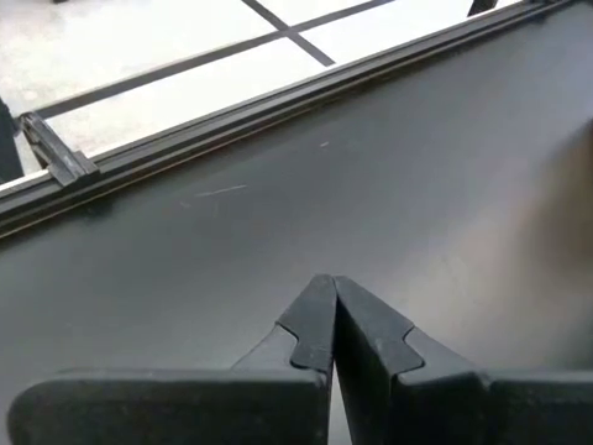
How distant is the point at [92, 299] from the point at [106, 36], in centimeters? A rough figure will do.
~193 centimeters
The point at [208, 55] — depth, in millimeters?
1754 millimeters from the camera.
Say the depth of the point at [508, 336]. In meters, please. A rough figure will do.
Around 0.25 meters.
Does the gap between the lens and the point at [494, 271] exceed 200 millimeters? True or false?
true
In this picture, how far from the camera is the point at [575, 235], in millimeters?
About 306 millimeters.
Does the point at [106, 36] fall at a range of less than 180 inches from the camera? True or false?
true
